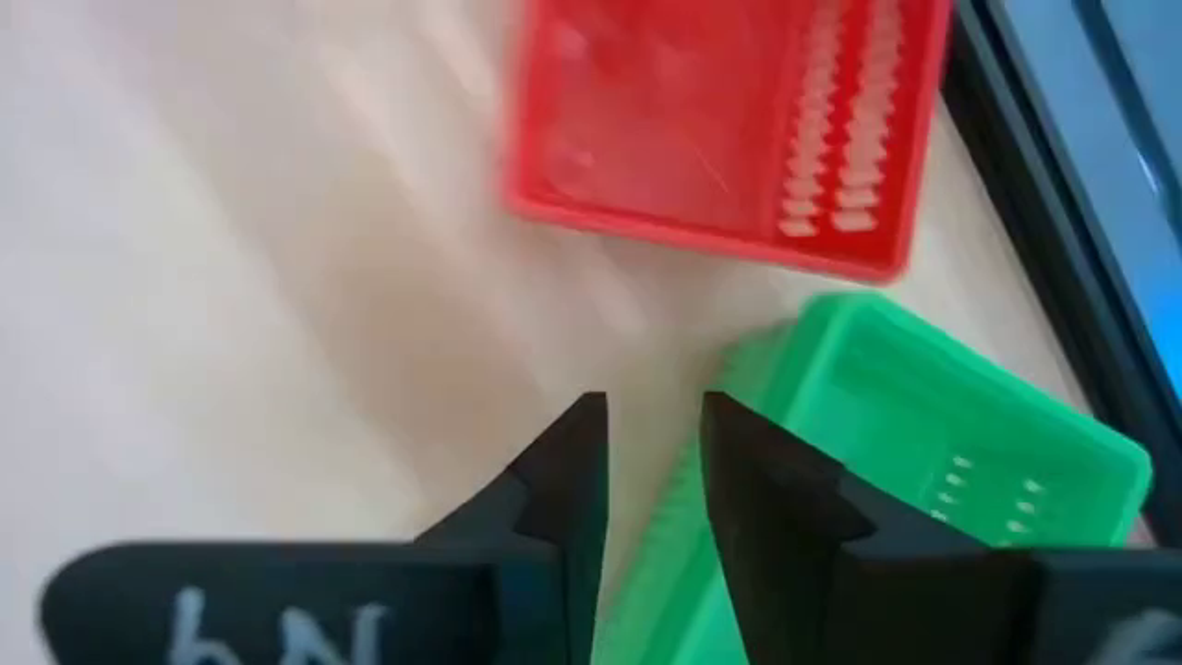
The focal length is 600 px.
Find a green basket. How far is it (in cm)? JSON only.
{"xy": [1016, 470], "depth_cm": 20.5}
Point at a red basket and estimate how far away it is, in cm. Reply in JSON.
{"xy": [724, 119], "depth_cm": 20.7}
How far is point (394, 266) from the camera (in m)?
0.185
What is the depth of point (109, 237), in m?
0.166
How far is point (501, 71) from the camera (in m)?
0.191
